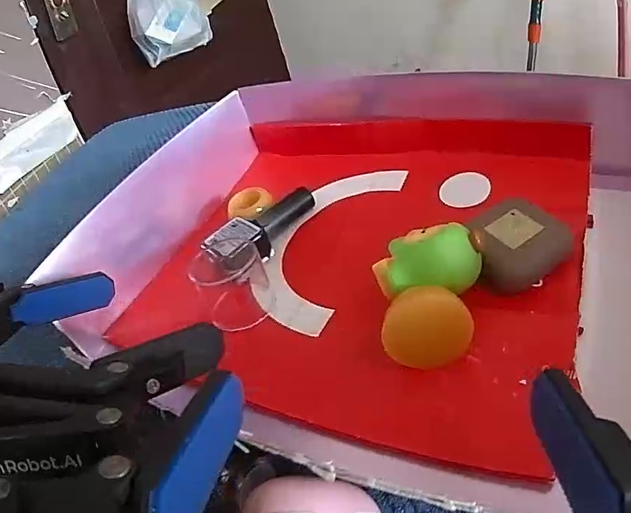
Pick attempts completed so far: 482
How far is the surface at (252, 173) from me, looking through this camera (mm)? Leave out the unit. Answer: 362
What's the depth to the green toy at (433, 260) (mm)? Leave out the unit. Answer: 186
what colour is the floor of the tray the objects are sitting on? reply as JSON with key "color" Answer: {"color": "red"}
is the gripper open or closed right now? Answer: The gripper is open.
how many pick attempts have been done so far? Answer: 482 pick attempts have been completed so far.
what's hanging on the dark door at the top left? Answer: a plastic bag
Which one's nearer, the surface at (570, 438) or the brown case at (522, 245)? Answer: surface at (570, 438)
